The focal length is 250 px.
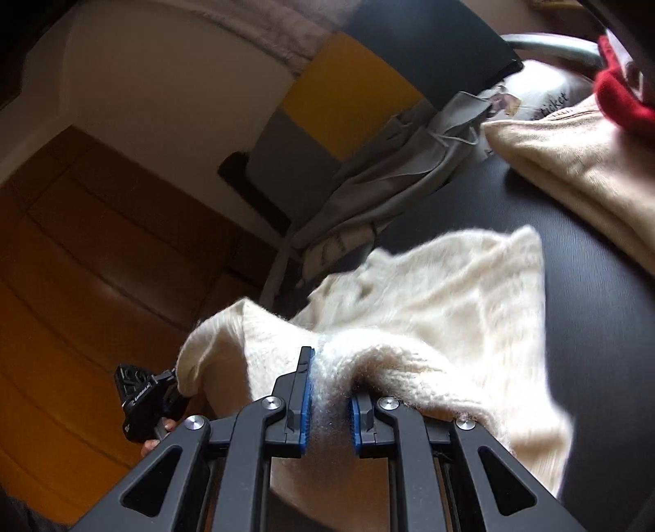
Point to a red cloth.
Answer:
(618,98)

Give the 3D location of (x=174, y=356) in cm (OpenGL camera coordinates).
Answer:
(-70.5, -32.8, -99.0)

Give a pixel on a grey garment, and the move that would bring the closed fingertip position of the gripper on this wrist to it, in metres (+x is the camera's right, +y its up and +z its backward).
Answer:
[389, 180], offset (0.154, 0.294, -0.436)

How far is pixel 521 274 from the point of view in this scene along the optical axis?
14.3cm

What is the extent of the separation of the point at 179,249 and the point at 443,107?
1.370 meters

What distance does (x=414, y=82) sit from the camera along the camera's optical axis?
48.6 centimetres

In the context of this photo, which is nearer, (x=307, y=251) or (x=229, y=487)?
(x=229, y=487)

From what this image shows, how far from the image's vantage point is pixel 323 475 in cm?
9.6

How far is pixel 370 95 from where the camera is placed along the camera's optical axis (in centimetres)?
56.7

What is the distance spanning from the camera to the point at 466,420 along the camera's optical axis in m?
0.065

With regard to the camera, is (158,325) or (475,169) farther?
(158,325)

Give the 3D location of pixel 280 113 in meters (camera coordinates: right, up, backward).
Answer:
(-0.159, 0.608, -0.727)

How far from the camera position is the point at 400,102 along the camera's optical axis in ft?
1.798

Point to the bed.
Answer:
(594, 246)

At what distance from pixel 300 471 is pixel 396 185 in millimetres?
576

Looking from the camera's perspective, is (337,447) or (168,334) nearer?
(337,447)

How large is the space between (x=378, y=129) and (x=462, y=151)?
34.4cm

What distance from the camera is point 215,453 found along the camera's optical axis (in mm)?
62

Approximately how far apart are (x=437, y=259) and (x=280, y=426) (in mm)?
206

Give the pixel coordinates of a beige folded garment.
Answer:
(581, 164)

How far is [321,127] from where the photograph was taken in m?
0.708
